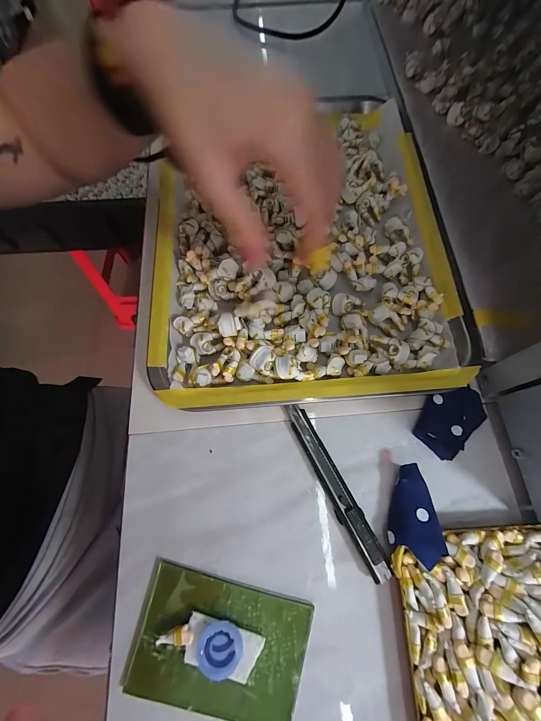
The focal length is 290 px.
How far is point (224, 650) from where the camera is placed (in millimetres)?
167

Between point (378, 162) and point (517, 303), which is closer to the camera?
point (517, 303)

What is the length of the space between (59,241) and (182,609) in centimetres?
69.6

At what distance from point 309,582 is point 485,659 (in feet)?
0.328

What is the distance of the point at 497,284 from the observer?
24.4cm

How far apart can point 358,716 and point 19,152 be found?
45.3cm

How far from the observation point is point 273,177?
30.2 cm

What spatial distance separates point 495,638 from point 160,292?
0.327 meters

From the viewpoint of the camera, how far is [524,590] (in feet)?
0.532

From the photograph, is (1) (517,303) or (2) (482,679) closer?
(2) (482,679)

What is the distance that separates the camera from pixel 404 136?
0.312 metres

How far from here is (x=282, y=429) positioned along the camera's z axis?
22.3cm

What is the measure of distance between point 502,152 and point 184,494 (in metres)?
0.446

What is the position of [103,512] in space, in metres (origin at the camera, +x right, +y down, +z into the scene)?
(-0.196, 0.181, 0.333)

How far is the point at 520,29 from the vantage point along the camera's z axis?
37.2cm

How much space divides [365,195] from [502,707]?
0.377 meters

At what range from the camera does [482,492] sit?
20.2 centimetres

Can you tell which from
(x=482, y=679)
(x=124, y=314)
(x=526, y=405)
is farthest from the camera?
(x=124, y=314)

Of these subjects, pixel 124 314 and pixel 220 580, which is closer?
pixel 220 580

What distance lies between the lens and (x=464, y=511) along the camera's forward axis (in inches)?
7.80

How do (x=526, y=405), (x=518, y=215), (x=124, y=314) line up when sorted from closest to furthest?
(x=526, y=405)
(x=518, y=215)
(x=124, y=314)

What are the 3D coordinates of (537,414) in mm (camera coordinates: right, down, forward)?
(173, 36, 180)

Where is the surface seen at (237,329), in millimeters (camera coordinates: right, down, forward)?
(-26, -24, 231)
